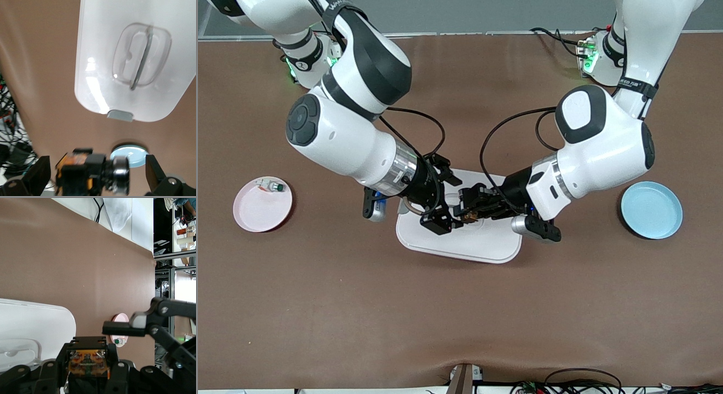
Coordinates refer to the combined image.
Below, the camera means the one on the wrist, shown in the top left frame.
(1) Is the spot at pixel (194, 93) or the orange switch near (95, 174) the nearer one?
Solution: the orange switch near (95, 174)
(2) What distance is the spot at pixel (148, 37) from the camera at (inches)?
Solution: approx. 11 inches
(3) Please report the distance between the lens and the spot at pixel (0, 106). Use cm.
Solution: approx. 67 centimetres
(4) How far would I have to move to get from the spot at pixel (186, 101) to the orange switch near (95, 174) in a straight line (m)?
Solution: approx. 0.46 metres
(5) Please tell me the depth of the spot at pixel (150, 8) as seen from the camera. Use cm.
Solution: approx. 25 centimetres
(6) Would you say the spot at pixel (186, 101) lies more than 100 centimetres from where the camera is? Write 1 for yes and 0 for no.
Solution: 0
